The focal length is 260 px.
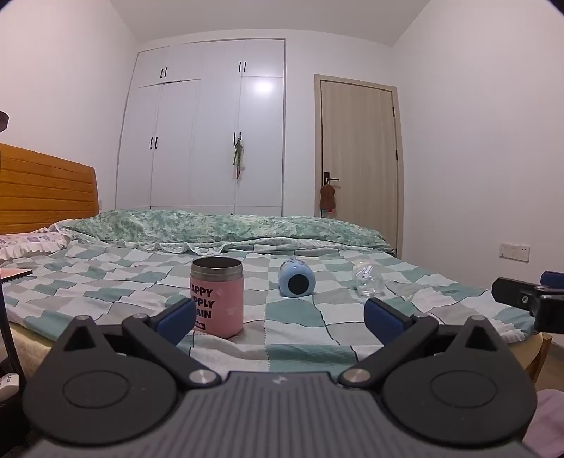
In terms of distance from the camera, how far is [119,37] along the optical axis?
1.717 metres

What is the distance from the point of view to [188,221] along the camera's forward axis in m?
1.319

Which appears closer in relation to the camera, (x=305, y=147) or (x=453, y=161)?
(x=453, y=161)

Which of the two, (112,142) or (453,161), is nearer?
(453,161)

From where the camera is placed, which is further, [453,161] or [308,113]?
[308,113]

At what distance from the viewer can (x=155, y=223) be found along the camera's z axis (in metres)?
1.285

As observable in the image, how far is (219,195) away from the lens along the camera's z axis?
92.46 inches

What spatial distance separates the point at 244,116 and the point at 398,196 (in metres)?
1.701

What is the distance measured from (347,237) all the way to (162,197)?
1851mm

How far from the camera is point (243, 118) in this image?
231.4 cm

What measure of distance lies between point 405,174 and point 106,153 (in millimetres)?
2981

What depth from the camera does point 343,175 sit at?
2407mm

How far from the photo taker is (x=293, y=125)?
7.697 feet

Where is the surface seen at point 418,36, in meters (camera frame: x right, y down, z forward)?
(1.351, -1.952, 1.776)

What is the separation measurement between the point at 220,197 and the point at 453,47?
8.035 feet

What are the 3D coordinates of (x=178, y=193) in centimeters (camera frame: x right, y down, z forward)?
(-97.3, -38.4, 232.7)

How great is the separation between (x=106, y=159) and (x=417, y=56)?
321.5cm

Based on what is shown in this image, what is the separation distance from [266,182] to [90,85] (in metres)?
1.924

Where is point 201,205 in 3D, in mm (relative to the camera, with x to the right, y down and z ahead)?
(-742, -266, 2345)

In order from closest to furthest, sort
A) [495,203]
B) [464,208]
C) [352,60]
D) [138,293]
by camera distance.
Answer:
[138,293] → [495,203] → [464,208] → [352,60]

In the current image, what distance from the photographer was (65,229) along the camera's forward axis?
1026mm

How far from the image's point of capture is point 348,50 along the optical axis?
232.0cm

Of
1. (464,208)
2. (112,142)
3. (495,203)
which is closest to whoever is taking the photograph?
(495,203)
